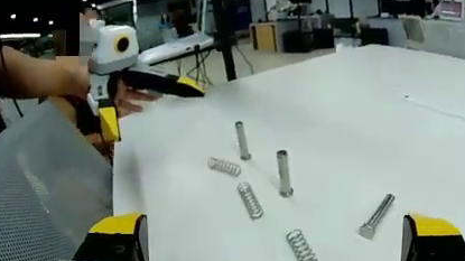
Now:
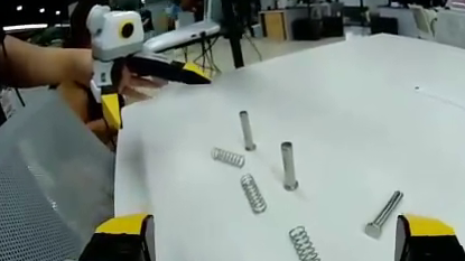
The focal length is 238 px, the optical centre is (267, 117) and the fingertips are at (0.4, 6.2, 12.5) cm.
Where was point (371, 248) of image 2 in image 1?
[366, 248]
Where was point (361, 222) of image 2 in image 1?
[355, 224]
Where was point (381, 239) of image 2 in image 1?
[375, 240]
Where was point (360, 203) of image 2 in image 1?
[353, 206]
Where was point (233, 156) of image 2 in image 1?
[229, 165]
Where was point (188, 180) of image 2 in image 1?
[185, 191]
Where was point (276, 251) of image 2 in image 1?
[273, 254]
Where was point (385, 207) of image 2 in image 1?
[378, 210]
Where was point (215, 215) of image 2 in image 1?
[213, 222]
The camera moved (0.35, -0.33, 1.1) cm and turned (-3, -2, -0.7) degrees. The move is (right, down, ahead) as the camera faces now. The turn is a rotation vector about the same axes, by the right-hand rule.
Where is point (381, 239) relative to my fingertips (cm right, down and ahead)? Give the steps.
Same point in image 1: (375, 240)
Lens distortion: significant, but it mostly cancels in the depth
Corrected for the turn = (375, 240) rotated by (3, 2, 0.7) degrees = (381, 228)
Shift in y = 228 − 239 = -11 px
Pixels from centre = 228 − 117 = 111 px
Depth = (focal length × move down − pixels from centre × move ahead) / shift = (238 × (-0.33) − 111 × 1.1) / (-11) = (-78.54 − 122.1) / (-11) = -200.64 / (-11) = 18.2 cm
Right of the camera ≈ 10.6 cm
Down from the camera ≈ 11.4 cm
Offset = (right, down, depth) − fingertips = (10.6, 11.4, 18.2) − (0.4, 6.2, 12.5) = (10.2, 5.2, 5.7) cm
Is that point where the fingertips would close? no
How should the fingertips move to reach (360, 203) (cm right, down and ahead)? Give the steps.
Same point in image 1: (353, 206)
Lens distortion: too large to triangulate
Estimated depth ≈ 22.0 cm
Right of the camera ≈ 9.5 cm
Down from the camera ≈ 8.9 cm
Offset = (right, down, depth) − fingertips = (9.5, 8.9, 22.0) − (0.4, 6.2, 12.5) = (9.1, 2.7, 9.5) cm
Is that point where the fingertips would close? no
